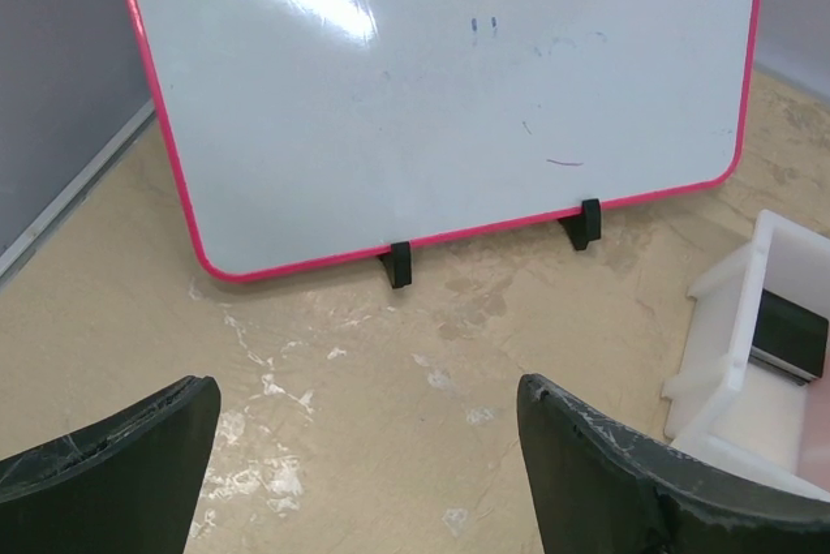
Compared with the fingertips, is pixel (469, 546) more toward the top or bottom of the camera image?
Pixel (469, 546) is closer to the bottom edge than the fingertips.
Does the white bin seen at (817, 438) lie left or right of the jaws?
Right, I think.
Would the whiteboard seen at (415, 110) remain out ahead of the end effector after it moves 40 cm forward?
No
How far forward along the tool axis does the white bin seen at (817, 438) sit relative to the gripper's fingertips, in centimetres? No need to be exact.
11 cm or so.
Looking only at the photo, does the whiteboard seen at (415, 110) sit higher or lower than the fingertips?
The whiteboard seen at (415, 110) is higher in the photo.
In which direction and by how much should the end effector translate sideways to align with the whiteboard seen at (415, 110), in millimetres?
It comes to 21 mm right.
